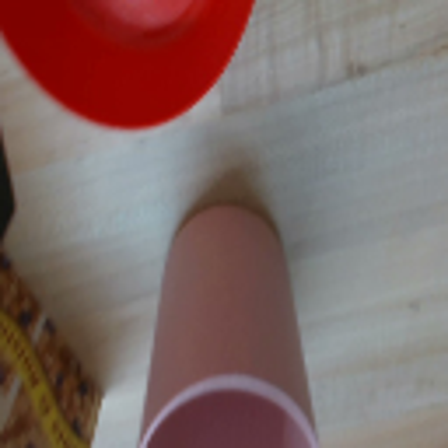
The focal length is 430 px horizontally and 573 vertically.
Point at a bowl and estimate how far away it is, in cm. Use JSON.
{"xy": [131, 54], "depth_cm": 18.8}
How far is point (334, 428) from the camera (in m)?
0.290
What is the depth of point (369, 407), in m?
0.284
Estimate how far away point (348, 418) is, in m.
0.287
